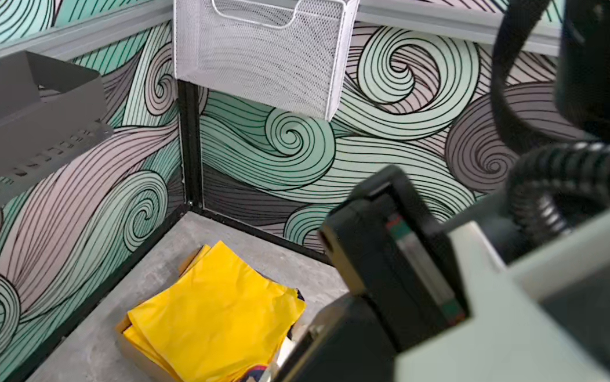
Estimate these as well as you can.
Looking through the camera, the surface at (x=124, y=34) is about 540 millimetres away.
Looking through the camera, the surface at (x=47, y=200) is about 519 millimetres away.
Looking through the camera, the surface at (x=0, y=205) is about 288 millimetres away.
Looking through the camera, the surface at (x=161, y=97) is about 707 millimetres away.
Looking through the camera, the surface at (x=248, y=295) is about 613 millimetres away.
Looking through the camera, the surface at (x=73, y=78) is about 386 millimetres away.
